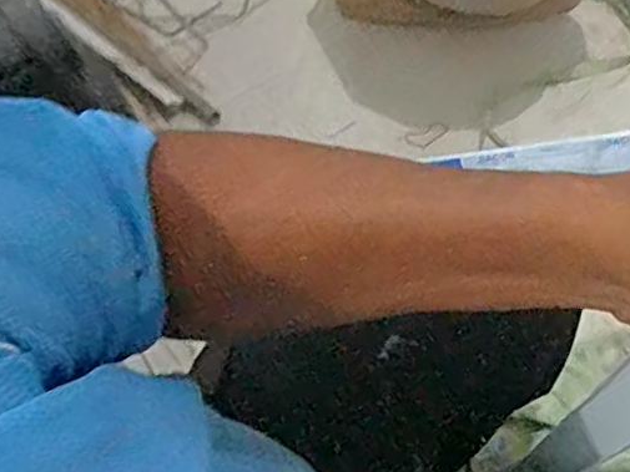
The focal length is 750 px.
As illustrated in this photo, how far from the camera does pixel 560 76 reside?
103.8cm

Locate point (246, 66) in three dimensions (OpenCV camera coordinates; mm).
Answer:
(-97, -257, 1153)

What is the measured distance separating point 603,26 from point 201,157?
869mm

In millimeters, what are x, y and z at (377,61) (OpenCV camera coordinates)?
(99, -265, 1124)

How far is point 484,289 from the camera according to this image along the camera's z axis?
311 mm

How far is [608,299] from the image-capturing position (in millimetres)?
278

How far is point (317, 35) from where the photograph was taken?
45.03 inches

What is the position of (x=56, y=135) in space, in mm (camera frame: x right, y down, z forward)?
(-98, -40, 313)

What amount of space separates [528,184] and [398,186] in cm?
5.4

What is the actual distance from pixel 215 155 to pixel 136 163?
0.110ft

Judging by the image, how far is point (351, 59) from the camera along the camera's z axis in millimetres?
1135

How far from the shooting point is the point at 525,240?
0.281 meters

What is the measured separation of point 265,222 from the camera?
33.1cm

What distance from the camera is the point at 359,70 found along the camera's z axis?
1141 mm

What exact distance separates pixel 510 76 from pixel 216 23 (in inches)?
17.51

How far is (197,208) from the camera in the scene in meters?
0.340
